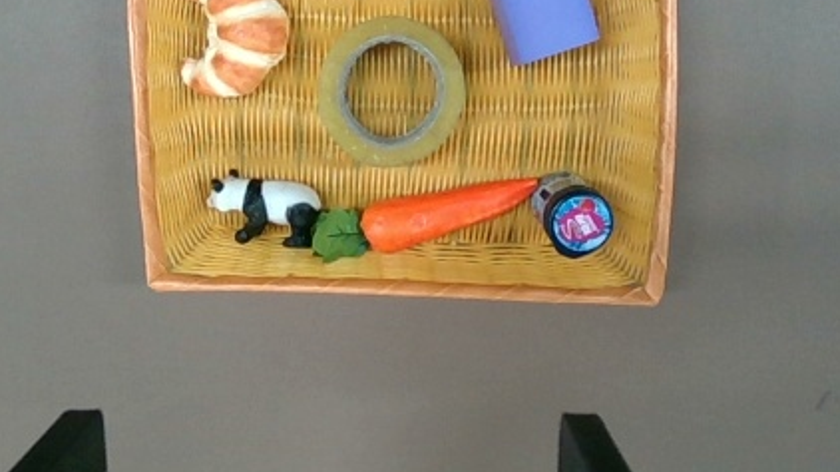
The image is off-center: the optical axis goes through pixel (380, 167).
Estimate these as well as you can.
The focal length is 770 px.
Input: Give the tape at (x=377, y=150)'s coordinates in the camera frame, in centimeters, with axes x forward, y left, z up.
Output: (59.1, 0.3, 1.3)
